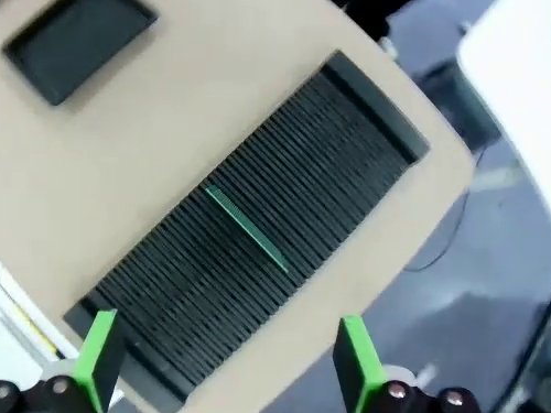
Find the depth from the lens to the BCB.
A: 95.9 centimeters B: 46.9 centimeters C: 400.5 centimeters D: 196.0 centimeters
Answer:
B: 46.9 centimeters
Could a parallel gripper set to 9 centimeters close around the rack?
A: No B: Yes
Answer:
A: No
